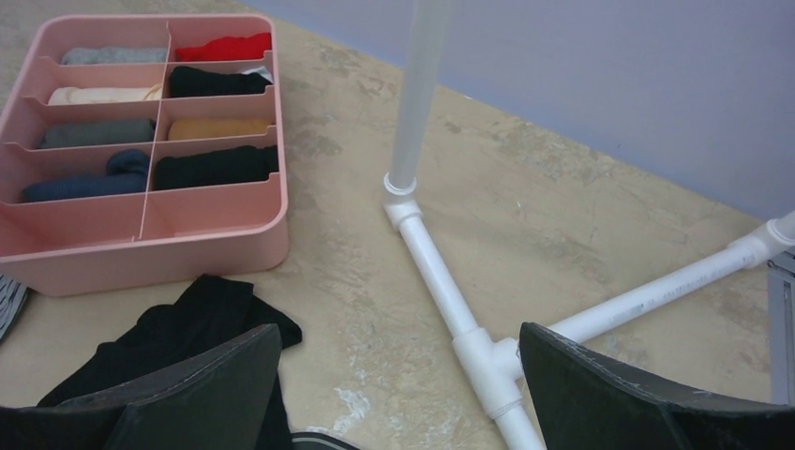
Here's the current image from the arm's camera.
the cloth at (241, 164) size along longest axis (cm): 10.8
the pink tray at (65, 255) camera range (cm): 29.5
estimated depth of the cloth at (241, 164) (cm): 37.4
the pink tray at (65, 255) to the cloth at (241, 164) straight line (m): 0.149
